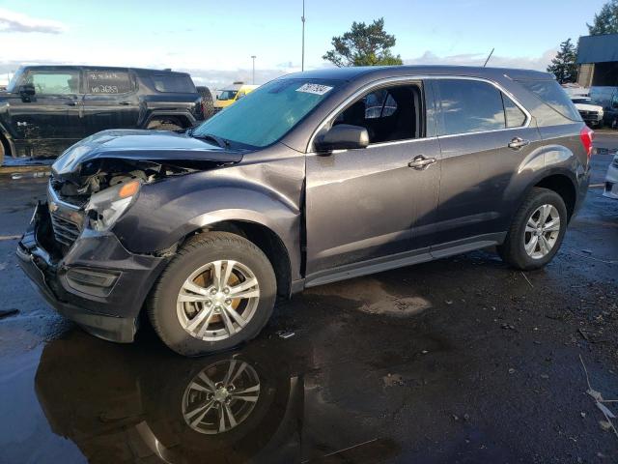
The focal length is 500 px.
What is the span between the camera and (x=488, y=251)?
556cm

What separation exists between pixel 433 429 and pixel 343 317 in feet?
4.52

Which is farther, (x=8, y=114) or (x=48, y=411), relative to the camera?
(x=8, y=114)

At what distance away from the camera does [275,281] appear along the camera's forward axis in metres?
3.38

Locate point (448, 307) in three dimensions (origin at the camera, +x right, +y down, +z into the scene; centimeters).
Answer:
(115, 62, 410)

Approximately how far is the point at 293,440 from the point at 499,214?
2.92 metres

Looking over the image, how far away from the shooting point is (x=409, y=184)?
12.6 ft

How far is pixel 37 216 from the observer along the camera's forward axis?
11.9ft

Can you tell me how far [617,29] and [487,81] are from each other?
80.3 m

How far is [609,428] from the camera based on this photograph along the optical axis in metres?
2.63

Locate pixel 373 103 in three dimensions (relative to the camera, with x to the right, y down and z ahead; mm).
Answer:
(573, -1142, 4441)

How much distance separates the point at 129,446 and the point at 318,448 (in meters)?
0.92

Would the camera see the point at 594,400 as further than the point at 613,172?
No

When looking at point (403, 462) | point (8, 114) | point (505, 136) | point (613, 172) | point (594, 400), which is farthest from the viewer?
point (8, 114)

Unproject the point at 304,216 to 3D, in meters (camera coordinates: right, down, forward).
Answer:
(-0.03, -0.11, 3.40)

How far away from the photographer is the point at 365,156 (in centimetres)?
363

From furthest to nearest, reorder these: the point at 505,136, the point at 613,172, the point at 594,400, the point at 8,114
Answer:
1. the point at 8,114
2. the point at 613,172
3. the point at 505,136
4. the point at 594,400

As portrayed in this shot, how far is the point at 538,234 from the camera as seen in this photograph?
15.8ft

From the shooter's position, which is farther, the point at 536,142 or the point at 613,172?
the point at 613,172

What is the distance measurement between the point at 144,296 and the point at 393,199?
192 centimetres

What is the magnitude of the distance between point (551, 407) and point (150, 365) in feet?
7.84

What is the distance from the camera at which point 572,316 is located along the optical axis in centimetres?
397

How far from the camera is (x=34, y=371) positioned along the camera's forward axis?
9.95ft
